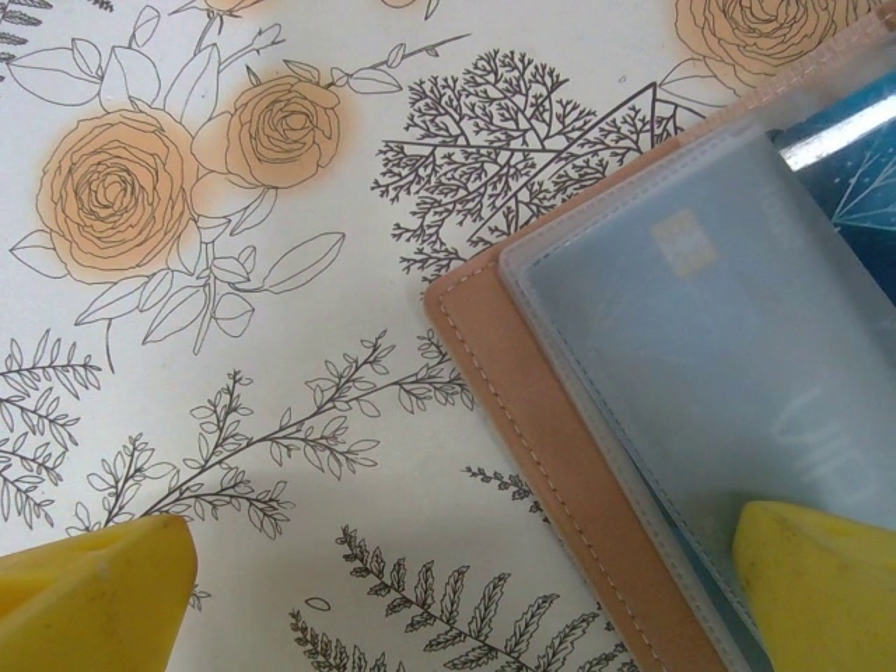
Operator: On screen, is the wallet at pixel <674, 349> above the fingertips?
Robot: yes
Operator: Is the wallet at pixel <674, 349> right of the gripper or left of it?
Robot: right
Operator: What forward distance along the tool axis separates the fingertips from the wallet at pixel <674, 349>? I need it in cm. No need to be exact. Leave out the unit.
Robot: 2
